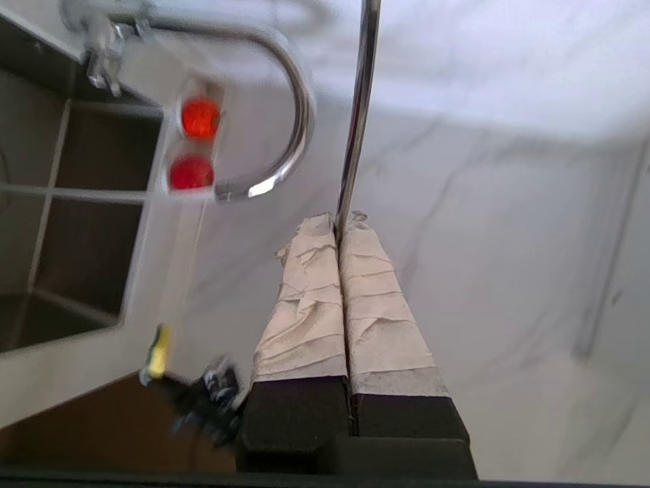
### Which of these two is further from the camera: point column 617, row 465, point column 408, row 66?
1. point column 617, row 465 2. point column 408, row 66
1. point column 617, row 465

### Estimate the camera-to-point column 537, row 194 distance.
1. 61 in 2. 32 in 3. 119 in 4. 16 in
2. 32 in

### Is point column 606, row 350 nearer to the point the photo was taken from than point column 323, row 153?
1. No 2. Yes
2. Yes

